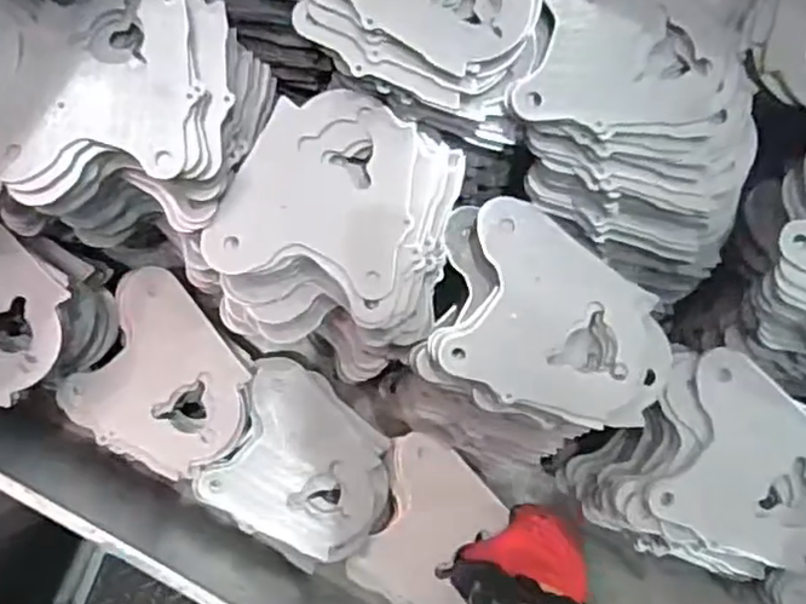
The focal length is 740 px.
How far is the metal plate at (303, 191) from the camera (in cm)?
49.9
